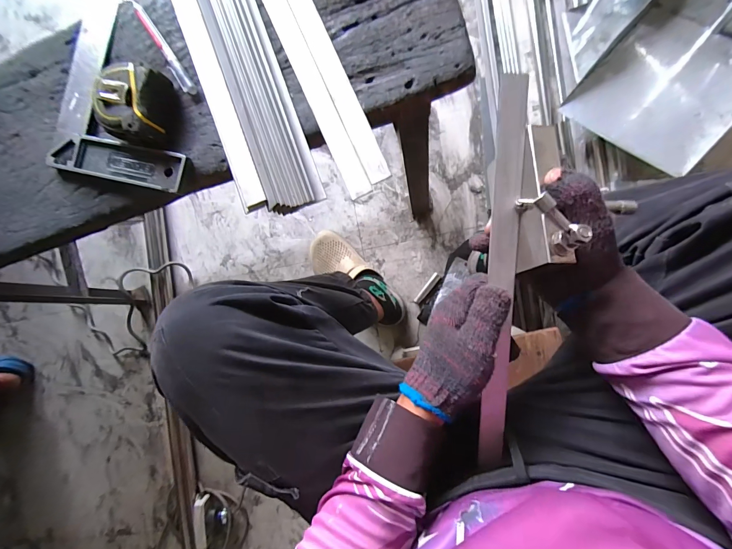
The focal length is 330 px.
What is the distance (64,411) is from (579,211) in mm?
1232

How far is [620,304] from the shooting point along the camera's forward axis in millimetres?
261

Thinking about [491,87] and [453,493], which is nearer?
[453,493]

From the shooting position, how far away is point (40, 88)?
0.41 metres

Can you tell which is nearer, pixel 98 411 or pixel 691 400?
pixel 691 400

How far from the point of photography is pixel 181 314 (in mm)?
295

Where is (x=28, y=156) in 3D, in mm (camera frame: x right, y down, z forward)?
(-418, -146, 404)

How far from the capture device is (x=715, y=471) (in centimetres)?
23.1

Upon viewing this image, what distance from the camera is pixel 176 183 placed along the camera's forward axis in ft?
1.22

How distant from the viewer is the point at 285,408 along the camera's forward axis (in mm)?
302

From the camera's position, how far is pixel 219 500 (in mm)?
786

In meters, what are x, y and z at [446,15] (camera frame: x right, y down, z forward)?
(0.086, -0.275, 0.346)

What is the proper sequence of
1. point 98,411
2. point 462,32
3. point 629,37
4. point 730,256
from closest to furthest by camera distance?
point 730,256 < point 462,32 < point 629,37 < point 98,411

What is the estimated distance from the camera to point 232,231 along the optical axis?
2.623 ft

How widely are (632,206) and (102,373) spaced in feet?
3.73

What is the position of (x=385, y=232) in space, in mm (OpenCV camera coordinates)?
(44, -97, 749)

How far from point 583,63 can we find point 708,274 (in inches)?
22.84

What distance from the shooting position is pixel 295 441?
310 millimetres

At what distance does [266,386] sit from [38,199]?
39.4 centimetres

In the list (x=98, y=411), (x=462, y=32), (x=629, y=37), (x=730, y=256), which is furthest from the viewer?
(x=98, y=411)

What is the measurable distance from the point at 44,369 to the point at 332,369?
0.97 m

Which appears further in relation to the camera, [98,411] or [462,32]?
[98,411]

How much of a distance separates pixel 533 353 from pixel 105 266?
965 millimetres
